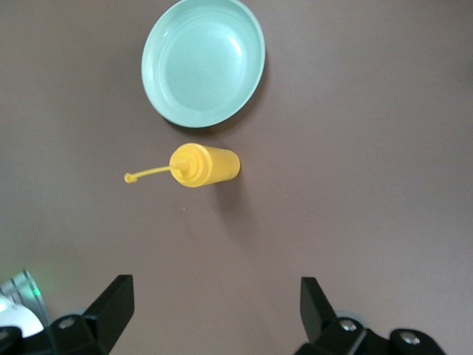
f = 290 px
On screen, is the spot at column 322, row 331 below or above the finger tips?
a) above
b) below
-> b)
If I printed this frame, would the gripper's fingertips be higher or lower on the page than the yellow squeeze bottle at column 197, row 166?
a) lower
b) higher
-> a)
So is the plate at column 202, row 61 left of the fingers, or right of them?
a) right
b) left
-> b)
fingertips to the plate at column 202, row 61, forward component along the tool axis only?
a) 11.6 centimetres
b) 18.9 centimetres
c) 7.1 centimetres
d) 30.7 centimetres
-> d)
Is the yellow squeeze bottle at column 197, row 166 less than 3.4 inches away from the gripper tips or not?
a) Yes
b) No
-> b)
